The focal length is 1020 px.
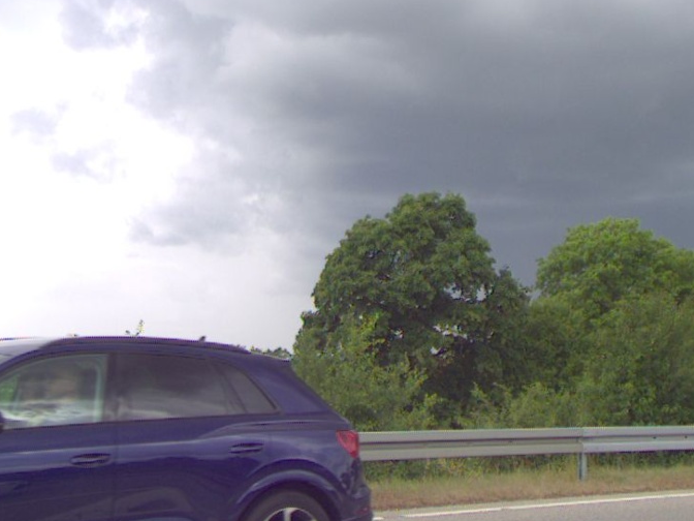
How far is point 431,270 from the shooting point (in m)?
39.7

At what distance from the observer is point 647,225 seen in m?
50.0

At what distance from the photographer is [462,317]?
45.6 m

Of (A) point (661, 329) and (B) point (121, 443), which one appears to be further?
(A) point (661, 329)

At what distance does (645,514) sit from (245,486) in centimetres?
543

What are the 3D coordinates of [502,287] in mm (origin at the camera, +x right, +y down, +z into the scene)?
(6089, 1121, 41386)

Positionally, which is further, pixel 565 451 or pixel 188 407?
pixel 565 451

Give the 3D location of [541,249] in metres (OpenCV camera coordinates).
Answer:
(9.36, -0.40, 50.95)

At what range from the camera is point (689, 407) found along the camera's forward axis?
1700 cm

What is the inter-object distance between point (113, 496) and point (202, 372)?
42.7 inches

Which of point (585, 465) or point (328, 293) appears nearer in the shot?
point (585, 465)

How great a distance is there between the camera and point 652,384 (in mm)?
16852

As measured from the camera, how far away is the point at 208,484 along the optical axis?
566 centimetres

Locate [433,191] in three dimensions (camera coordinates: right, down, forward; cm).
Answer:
(349, -270, 4367)

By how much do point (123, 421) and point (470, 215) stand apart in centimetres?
3957

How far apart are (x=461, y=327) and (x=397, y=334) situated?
637 cm

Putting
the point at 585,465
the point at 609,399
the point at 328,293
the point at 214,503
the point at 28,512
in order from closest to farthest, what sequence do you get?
the point at 28,512 < the point at 214,503 < the point at 585,465 < the point at 609,399 < the point at 328,293

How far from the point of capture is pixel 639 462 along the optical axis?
13809 mm

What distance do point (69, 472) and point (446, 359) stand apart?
38.5 meters

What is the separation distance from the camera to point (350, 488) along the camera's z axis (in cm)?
622

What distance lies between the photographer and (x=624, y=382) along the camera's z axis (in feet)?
54.2

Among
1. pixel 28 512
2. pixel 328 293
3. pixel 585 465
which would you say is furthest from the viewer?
pixel 328 293

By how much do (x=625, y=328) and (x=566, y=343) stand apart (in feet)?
94.3
